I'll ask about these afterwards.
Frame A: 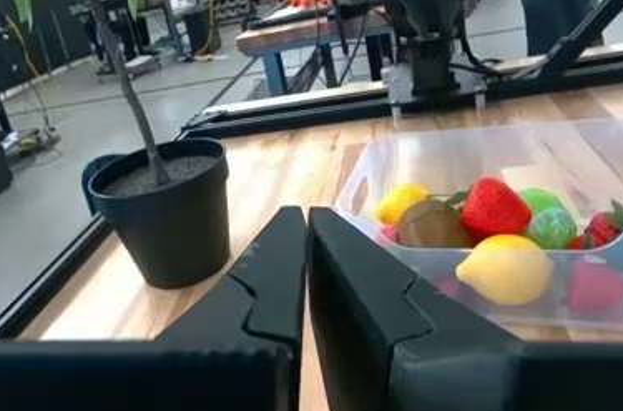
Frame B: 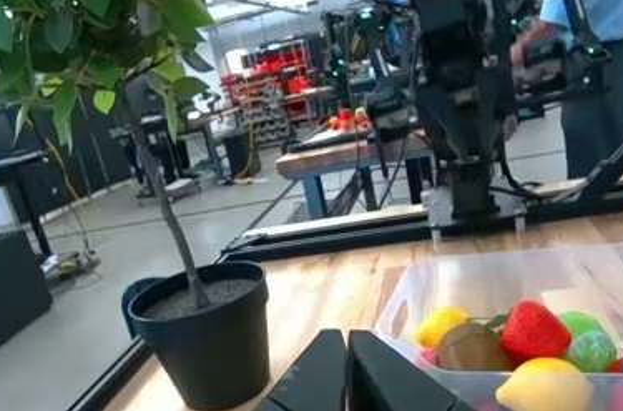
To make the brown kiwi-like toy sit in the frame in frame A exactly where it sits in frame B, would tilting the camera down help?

No.

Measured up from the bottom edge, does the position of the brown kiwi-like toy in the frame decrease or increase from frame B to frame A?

Increase.

